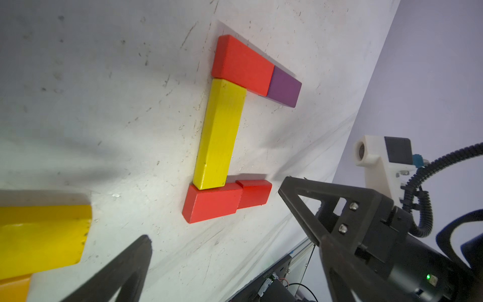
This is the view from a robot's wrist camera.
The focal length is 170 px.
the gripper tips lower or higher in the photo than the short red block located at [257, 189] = lower
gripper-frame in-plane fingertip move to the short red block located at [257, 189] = right 2 centimetres, then down 5 centimetres
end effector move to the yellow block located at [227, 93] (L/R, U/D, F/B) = left 1 centimetre, then up 6 centimetres, then forward 8 centimetres
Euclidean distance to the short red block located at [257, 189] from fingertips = 12 centimetres
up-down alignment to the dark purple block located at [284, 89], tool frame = up 6 centimetres
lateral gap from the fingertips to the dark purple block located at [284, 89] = right 5 centimetres
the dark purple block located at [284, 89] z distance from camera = 19 centimetres
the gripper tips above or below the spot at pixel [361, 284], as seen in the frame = above
